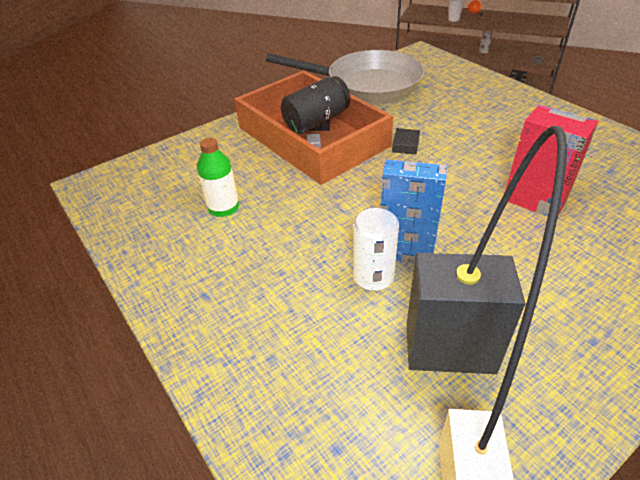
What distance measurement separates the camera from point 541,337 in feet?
2.287

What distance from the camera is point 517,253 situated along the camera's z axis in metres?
0.817

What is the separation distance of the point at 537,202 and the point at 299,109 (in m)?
0.478

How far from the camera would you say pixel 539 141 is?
0.475 meters

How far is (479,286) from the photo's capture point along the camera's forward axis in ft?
1.863

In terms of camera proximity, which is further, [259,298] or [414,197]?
[259,298]

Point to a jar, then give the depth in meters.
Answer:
[315, 104], 0.972 meters

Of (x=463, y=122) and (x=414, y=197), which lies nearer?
(x=414, y=197)

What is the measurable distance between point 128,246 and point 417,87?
81.1 centimetres

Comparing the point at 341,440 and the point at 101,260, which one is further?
the point at 101,260

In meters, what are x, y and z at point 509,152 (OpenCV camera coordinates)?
(0.400, -0.185, 1.026)

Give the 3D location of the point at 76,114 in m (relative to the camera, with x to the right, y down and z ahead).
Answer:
(-1.436, -0.740, 2.868)

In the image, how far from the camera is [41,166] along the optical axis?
8.180 feet

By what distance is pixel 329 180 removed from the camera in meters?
0.983

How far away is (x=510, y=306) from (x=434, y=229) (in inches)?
8.66

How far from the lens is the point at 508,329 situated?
0.585m

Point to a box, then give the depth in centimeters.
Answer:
(414, 204), 72.6 centimeters

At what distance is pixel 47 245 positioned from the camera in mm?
2064

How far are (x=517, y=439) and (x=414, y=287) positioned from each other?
8.71 inches
